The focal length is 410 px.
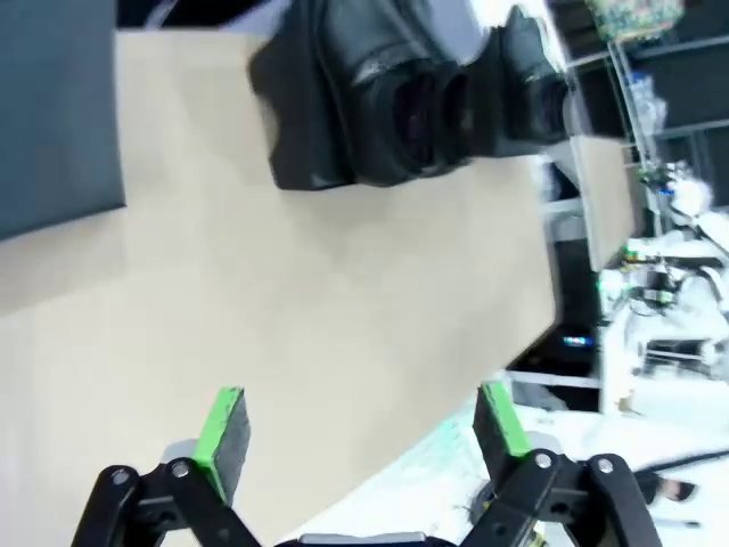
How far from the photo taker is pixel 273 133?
448 millimetres

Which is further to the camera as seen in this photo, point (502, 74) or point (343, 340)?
point (502, 74)

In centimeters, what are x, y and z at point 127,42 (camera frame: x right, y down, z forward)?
(-24.7, -24.7, 33.0)

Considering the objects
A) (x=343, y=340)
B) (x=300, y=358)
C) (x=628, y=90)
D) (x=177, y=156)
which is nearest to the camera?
(x=177, y=156)

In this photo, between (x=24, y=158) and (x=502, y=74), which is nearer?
(x=24, y=158)

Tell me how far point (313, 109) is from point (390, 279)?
259 mm

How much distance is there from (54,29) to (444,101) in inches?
14.81

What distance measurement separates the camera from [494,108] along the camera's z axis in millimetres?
653

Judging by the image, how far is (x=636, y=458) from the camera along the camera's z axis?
0.612 meters

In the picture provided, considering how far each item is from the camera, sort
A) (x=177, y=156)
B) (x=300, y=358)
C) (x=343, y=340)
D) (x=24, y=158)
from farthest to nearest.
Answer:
1. (x=343, y=340)
2. (x=300, y=358)
3. (x=177, y=156)
4. (x=24, y=158)

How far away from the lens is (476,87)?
2.176 ft

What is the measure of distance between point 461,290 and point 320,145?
0.375 meters

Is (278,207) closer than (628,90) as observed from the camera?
Yes

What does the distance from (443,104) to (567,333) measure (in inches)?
70.31

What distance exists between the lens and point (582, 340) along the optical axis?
1795mm

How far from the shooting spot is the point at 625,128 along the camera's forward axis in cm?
359.2

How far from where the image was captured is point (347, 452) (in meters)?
0.497

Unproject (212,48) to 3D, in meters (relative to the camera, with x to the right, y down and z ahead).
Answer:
(-0.172, -0.263, 0.398)

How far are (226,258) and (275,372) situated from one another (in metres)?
0.134

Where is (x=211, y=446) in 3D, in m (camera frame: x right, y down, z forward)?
(-0.042, 0.046, 0.104)

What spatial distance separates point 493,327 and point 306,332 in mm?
412

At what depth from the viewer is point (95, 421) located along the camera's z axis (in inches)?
11.92

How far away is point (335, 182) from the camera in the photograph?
426 mm
